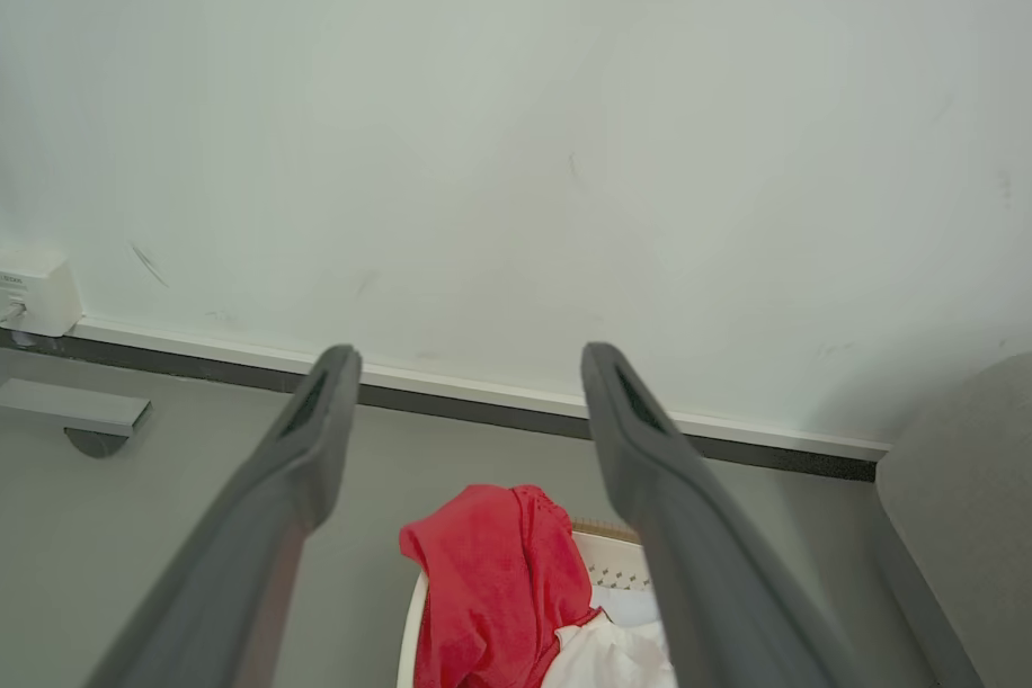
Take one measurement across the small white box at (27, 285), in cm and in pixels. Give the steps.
True size ≈ 10.9 cm
Endpoints: (17, 249), (42, 335)
Apparent size = √((42 − 17)² + (335 − 249)²) = 90 px
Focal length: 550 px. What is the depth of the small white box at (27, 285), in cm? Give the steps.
Distance from the camera = focal length × true size ÷ apparent size = 550 × 10.9 ÷ 90 = 66.6 cm
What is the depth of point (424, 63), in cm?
51.7
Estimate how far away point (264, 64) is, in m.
0.528
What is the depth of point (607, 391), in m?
0.091
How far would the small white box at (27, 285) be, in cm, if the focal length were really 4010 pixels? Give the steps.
Distance from the camera = focal length × true size ÷ apparent size = 4010 × 10.9 ÷ 90 = 485.7 cm
